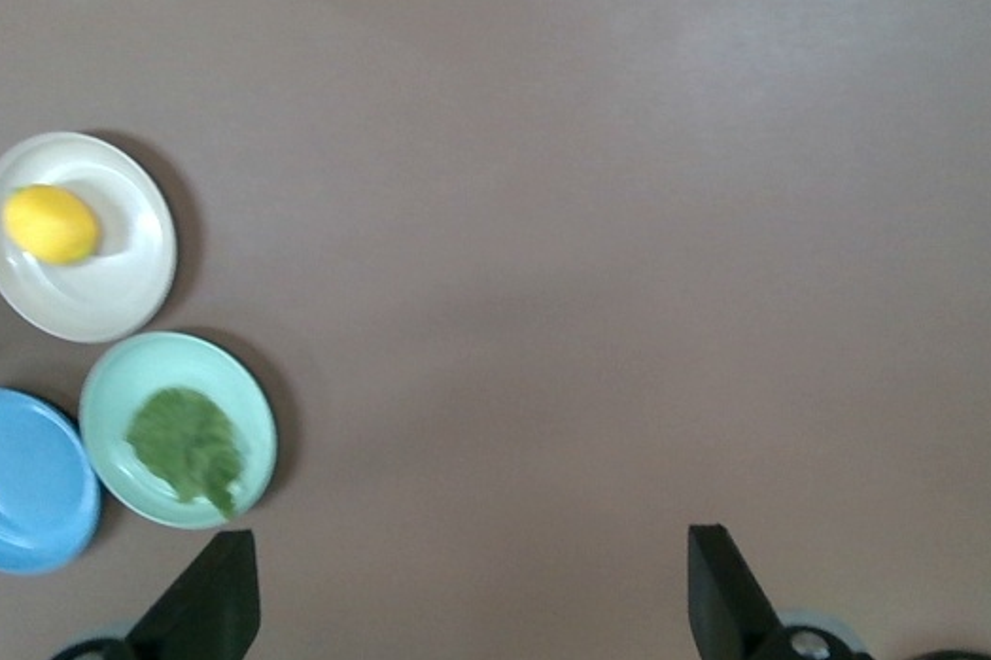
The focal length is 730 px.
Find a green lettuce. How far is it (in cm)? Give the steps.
Location: (182, 435)
Edges: (146, 403), (232, 484)
Size in the image = √((232 − 146)² + (484 − 403)²) = 118 px
Real size ≈ 11.5 cm
Depth = focal length × real size / size in the image = 730 × 11.5 / 118 = 71.1 cm
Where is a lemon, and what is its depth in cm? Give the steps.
Location: (52, 224)
Edges: (33, 253), (71, 192)
Size in the image = √((71 − 33)² + (253 − 192)²) = 72 px
Real size ≈ 6.1 cm
Depth = focal length × real size / size in the image = 730 × 6.1 / 72 = 61.8 cm
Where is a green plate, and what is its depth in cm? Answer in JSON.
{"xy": [152, 362], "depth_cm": 70.6}
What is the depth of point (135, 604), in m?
0.776
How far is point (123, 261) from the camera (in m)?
0.698
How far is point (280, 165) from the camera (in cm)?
67.6
